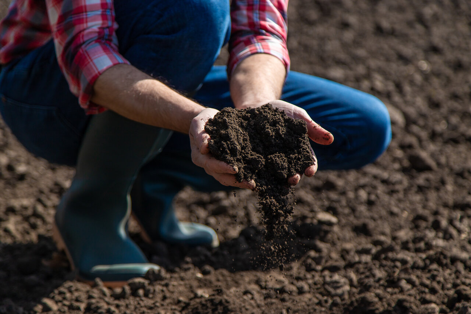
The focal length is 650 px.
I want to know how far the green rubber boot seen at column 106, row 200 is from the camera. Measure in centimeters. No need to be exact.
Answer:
118
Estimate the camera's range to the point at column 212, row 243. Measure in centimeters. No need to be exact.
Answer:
131
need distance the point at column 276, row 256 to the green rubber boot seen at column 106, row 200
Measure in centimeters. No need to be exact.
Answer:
34
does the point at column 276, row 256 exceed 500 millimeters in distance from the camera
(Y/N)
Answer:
Y
